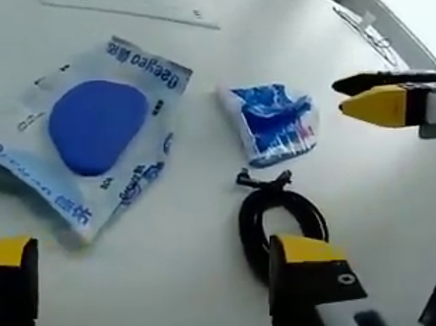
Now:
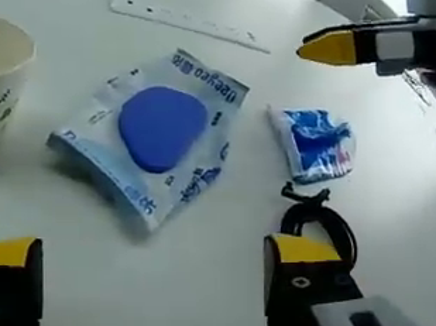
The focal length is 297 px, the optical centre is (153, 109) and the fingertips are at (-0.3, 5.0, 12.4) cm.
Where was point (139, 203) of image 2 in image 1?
[73, 213]
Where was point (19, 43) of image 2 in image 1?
out of view
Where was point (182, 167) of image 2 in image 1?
[121, 166]
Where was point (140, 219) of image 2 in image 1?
[73, 231]
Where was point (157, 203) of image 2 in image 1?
[93, 211]
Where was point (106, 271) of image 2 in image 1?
[49, 286]
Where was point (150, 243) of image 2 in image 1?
[91, 253]
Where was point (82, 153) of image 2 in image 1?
[7, 166]
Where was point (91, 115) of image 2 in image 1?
[19, 121]
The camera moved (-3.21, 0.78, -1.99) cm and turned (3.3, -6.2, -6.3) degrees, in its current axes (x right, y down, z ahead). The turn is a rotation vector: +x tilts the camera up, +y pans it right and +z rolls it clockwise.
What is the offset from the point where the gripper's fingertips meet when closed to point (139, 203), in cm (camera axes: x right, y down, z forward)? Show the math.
Same point in image 1: (73, 213)
Lens distortion: too large to triangulate
Depth by eye ≈ 21.1 cm
Right of the camera = (x - centre x) * depth / focal length = (139 - 153) * 21.1 / 297 = -1.0 cm
Down from the camera = (y - centre y) * depth / focal length = (203 - 109) * 21.1 / 297 = 6.7 cm
From the fingertips = (right, down, depth) - fingertips = (-1.0, 6.7, 21.1) - (-0.3, 5.0, 12.4) = (-0.7, 1.7, 8.7) cm
Would closing now pinch that exact spot? no
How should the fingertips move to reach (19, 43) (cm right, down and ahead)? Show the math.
Same point in image 1: out of view, so can't triangulate
Depth by eye ≈ 19.3 cm
Right of the camera ≈ -9.6 cm
Down from the camera ≈ -4.8 cm
From the fingertips = (right, down, depth) - fingertips = (-9.6, -4.8, 19.3) - (-0.3, 5.0, 12.4) = (-9.3, -9.8, 6.9) cm
Would closing now pinch that exact spot? no
